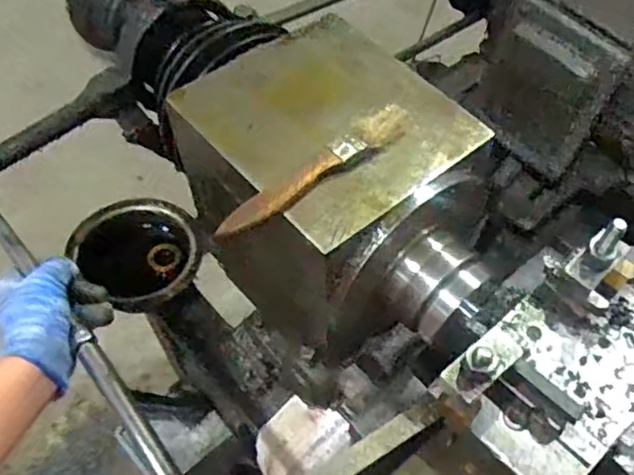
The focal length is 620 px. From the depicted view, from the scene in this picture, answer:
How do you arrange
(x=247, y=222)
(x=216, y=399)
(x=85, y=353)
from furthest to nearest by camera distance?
1. (x=216, y=399)
2. (x=85, y=353)
3. (x=247, y=222)

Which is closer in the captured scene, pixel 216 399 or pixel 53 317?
pixel 53 317

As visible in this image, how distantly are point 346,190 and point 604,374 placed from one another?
226mm

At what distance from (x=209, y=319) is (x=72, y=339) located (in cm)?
20.9

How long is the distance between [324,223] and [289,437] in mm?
300

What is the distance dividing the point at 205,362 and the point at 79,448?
31.32 inches

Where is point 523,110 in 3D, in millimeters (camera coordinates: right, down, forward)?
(201, -122, 589)

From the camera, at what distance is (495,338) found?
0.391 meters

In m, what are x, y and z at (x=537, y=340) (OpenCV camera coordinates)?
(0.162, 0.076, 0.435)

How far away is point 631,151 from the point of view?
582 millimetres

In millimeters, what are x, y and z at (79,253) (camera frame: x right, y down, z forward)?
(-245, 19, 674)

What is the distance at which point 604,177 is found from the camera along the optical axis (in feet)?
2.106

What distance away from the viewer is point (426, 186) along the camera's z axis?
15.46 inches

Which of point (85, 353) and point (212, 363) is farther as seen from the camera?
point (212, 363)

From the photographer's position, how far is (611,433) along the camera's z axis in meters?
0.394

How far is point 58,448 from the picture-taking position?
1324 mm

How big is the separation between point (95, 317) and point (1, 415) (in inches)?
5.02

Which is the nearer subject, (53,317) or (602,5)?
(53,317)

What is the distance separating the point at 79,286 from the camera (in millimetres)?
560

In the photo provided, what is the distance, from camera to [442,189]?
1.300 feet

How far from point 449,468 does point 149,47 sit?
1.406 feet

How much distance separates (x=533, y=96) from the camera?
576mm

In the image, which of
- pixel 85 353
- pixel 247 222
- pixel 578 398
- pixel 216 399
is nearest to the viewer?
pixel 247 222
